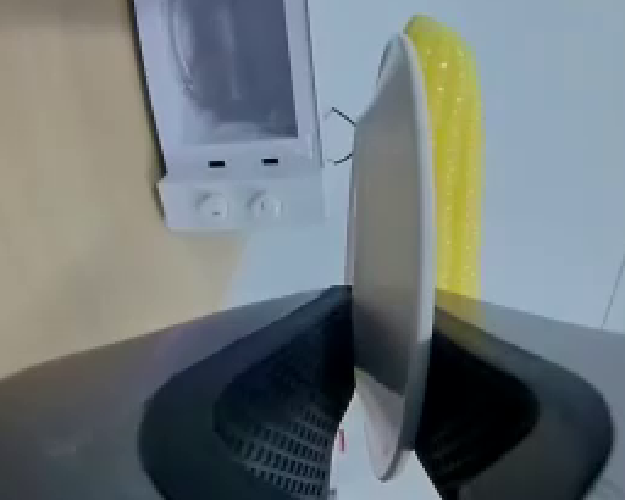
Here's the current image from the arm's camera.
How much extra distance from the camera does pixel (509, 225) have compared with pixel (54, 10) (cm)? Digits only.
88
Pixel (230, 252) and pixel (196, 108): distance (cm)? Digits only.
38
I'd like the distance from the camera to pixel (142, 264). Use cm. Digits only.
48
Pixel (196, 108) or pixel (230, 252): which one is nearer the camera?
pixel (196, 108)
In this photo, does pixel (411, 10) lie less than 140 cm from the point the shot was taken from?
yes
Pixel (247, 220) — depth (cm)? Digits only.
49
